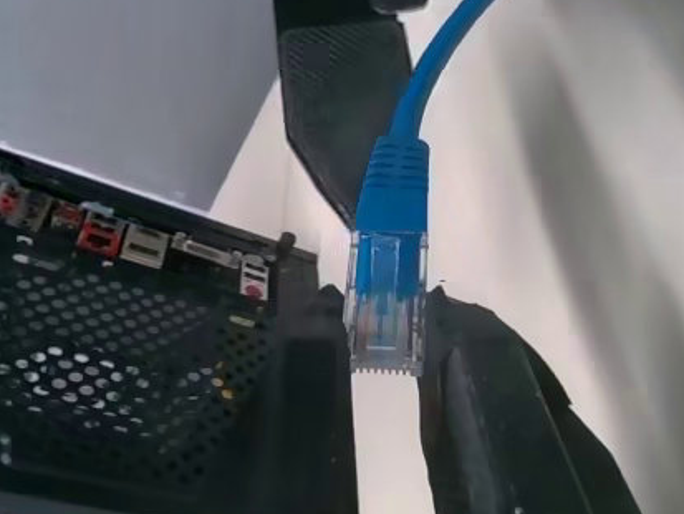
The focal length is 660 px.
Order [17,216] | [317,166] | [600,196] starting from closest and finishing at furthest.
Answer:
1. [317,166]
2. [600,196]
3. [17,216]

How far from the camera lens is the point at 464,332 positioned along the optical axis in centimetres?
8.1

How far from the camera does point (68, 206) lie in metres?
0.331

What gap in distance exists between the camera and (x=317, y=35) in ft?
0.433

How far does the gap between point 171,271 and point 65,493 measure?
135 millimetres

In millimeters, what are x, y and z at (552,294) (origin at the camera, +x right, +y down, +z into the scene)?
(58, 10, 180)

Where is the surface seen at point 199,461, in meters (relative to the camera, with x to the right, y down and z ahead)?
(-0.055, 0.079, 0.251)

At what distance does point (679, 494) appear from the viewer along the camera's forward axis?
0.127 metres

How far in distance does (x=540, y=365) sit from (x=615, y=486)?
1.6 centimetres

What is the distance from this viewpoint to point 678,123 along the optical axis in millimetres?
157

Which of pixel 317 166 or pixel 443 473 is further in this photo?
pixel 317 166

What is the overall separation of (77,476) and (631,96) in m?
0.213

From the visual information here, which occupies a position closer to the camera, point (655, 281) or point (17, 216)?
point (655, 281)

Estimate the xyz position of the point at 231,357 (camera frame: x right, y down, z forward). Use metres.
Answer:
(-0.052, 0.047, 0.303)

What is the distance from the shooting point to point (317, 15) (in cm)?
13.3

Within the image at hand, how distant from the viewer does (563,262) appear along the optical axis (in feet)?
0.590

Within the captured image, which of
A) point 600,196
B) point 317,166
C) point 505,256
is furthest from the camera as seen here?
point 505,256

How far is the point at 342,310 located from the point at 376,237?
0.011 m

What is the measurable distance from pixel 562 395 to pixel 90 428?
0.211 metres

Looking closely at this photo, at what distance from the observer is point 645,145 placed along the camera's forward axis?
0.539 feet

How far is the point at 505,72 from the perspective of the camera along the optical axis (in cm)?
23.9

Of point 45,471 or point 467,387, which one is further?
point 45,471

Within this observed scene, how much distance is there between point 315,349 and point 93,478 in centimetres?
18.3
